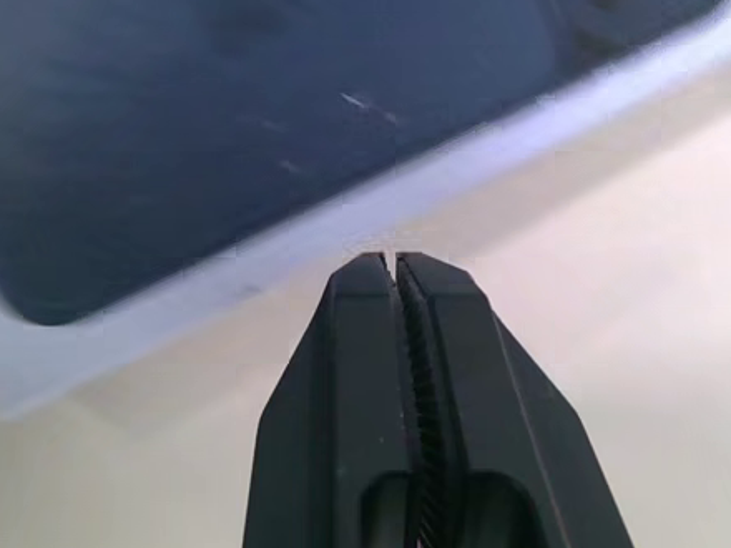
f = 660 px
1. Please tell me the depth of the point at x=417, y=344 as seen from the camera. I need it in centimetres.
Roughly 7.6 cm from the viewpoint.
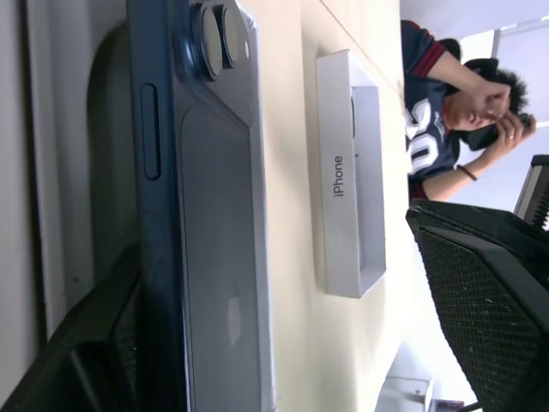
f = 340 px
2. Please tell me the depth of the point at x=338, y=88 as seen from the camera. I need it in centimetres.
Roughly 25.5 cm from the viewpoint.
